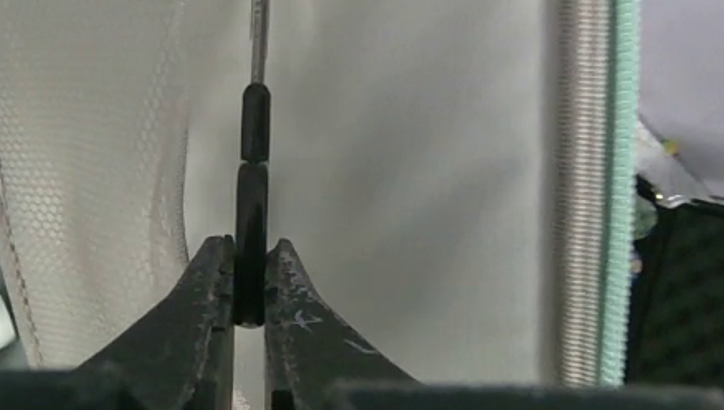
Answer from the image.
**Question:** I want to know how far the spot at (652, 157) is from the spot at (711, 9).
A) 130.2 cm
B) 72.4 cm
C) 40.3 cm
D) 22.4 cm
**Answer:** D) 22.4 cm

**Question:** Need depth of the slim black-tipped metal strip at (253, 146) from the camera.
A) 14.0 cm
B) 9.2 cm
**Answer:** A) 14.0 cm

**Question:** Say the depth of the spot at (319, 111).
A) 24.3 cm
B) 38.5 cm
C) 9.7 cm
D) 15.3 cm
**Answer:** D) 15.3 cm

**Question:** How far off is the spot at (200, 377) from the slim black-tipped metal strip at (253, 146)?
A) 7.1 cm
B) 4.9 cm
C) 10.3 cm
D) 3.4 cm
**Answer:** A) 7.1 cm

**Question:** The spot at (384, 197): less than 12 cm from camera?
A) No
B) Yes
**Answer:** A) No

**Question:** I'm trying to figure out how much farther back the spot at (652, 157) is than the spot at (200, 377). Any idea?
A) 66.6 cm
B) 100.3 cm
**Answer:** A) 66.6 cm

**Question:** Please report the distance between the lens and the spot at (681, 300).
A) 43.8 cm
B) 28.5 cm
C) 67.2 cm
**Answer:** C) 67.2 cm

